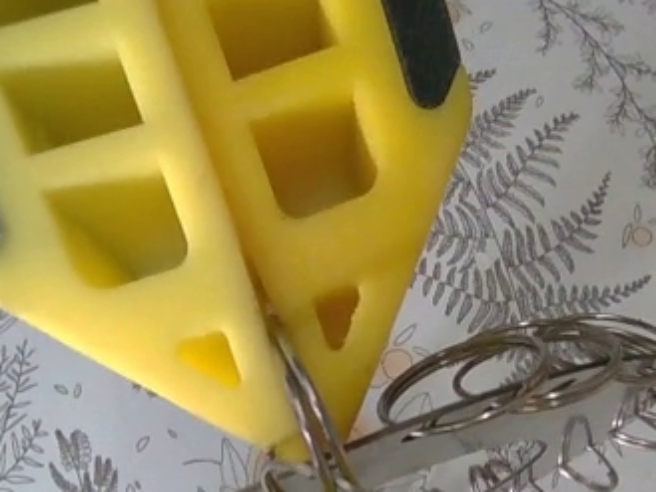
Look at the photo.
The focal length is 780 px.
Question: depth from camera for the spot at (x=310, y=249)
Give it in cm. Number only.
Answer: 7.3

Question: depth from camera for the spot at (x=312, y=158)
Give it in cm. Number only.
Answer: 7.9

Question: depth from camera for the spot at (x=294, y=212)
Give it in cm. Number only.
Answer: 8.4

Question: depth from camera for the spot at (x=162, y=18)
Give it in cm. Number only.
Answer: 7.0

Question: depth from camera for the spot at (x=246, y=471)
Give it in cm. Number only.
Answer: 24.5

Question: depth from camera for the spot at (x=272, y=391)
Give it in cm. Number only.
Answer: 7.3

